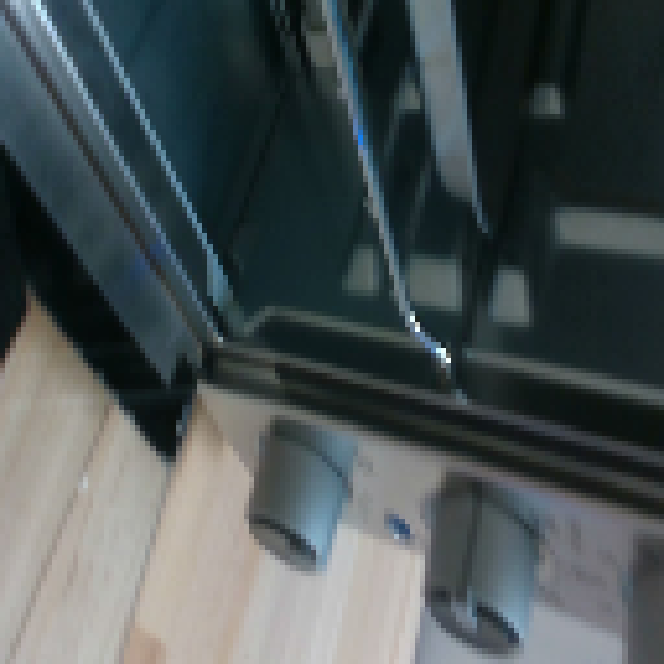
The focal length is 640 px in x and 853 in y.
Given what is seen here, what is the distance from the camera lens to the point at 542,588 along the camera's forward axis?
0.203 meters

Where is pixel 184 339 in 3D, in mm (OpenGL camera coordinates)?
(-48, -2, -209)

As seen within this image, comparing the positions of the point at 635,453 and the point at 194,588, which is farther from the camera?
the point at 194,588

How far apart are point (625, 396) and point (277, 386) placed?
10.1cm

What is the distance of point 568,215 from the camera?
18.3 cm

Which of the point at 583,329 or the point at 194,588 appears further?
the point at 194,588

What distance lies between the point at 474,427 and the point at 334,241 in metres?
0.064

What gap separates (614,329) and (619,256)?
1.7cm

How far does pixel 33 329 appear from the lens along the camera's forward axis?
0.183m

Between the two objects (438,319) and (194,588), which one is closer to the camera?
(438,319)

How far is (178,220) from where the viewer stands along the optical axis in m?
0.191

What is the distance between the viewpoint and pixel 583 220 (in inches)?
7.14

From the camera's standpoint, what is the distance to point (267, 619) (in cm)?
33.9

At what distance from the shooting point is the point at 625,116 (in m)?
0.191

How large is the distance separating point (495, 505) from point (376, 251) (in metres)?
0.067

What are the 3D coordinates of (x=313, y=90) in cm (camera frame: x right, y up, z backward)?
(-0.7, 6.5, -23.4)

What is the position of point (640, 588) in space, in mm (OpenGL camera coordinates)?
(82, -52, -172)

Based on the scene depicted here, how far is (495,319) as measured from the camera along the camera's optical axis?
0.177 meters

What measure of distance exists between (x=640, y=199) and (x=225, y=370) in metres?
0.131

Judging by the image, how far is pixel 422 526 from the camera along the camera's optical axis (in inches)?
8.37

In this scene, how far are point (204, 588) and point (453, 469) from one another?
143 millimetres
